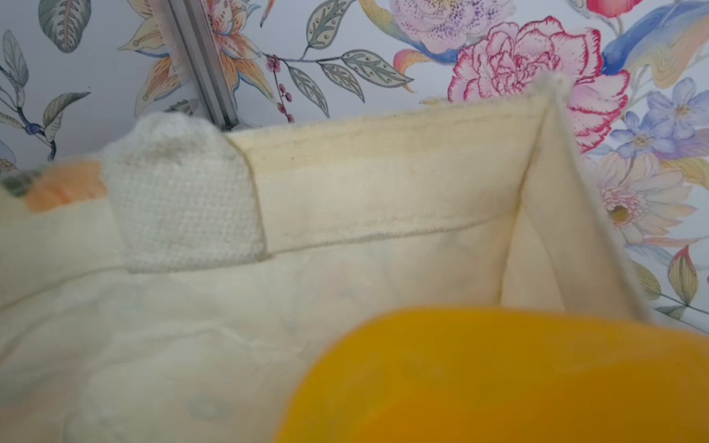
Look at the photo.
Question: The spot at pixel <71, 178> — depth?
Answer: The depth is 0.110 metres.

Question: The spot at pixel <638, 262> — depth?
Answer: The depth is 0.366 metres.

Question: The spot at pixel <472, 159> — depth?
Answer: The depth is 0.095 metres.

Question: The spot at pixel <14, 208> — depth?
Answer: The depth is 0.109 metres.

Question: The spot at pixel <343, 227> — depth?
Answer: The depth is 0.110 metres.

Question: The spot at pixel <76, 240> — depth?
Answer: The depth is 0.117 metres.

